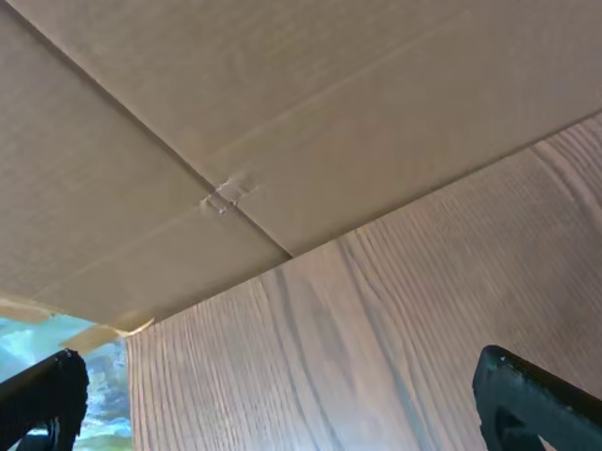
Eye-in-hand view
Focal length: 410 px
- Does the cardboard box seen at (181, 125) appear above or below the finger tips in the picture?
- Above.
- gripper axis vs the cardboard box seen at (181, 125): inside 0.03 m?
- No.
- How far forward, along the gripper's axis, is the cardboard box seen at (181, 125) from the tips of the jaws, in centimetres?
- 18.8 cm.
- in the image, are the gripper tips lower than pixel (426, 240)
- Yes.
